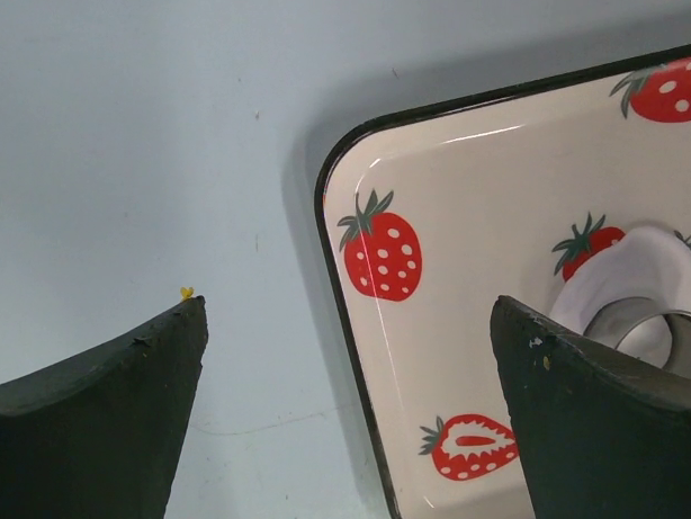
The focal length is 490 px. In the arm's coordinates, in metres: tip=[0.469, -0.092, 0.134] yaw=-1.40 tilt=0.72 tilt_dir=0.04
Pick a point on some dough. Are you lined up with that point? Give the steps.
Dough: pixel (628, 266)
Spot straight below the gripper: (325, 251)
Error right in the picture ≈ 0.182 m
Error up in the picture ≈ -0.014 m
Picture right, in the arm's axes = (cos(yaw), sin(yaw)) = (cos(-1.40), sin(-1.40)) = (0.170, -0.985)
Picture up, in the arm's axes = (-sin(yaw), cos(yaw)) = (0.985, 0.170)
Move = error right × picture right + error up × picture up = 0.182 × (0.170, -0.985) + (-0.014) × (0.985, 0.170) = (0.017, -0.182) m
Target = tip + move = (0.469, -0.092) + (0.017, -0.182) = (0.486, -0.274) m
Length of the move = √(0.017² + (-0.182)²) = 0.183 m
Lined up (within 0.02 m)? 0.183 ≥ 0.02, so no
